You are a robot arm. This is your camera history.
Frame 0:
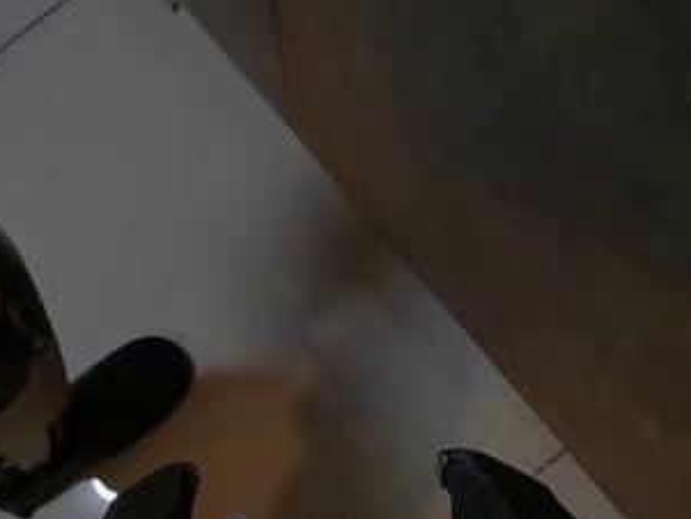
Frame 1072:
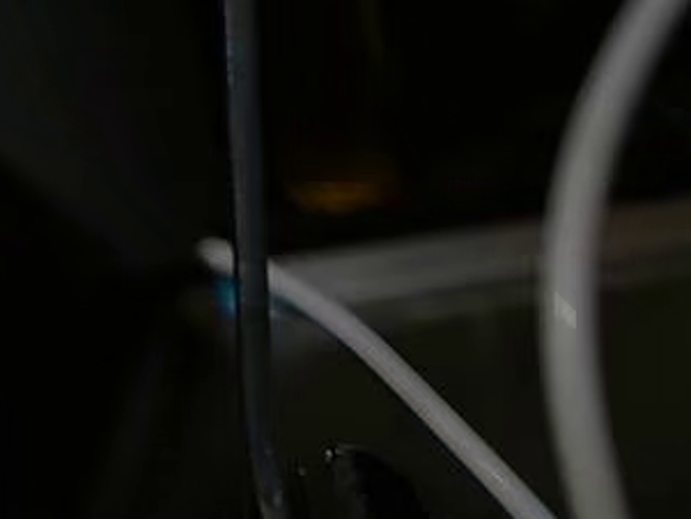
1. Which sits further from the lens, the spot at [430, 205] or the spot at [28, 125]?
the spot at [430, 205]
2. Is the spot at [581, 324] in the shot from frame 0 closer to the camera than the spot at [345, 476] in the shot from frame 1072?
no
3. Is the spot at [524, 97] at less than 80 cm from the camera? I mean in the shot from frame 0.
yes
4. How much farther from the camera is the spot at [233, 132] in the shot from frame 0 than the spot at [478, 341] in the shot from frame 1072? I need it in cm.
38.2 cm
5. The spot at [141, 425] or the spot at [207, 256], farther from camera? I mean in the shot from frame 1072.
the spot at [207, 256]
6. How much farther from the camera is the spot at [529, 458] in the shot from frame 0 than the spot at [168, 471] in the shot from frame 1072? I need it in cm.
35.2 cm
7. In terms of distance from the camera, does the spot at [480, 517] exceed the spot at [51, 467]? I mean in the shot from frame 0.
no
